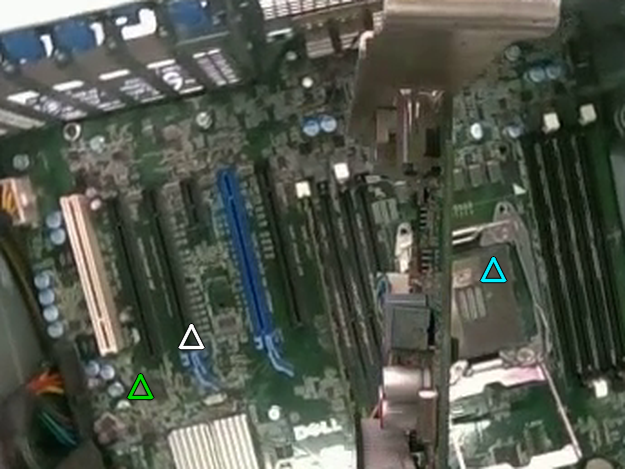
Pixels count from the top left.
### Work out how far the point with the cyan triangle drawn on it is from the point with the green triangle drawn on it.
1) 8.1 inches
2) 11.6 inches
1

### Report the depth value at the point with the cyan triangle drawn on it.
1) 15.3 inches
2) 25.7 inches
1

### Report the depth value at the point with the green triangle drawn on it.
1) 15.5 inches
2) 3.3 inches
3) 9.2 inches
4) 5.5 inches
1

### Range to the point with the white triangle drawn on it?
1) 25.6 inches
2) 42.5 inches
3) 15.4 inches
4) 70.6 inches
3

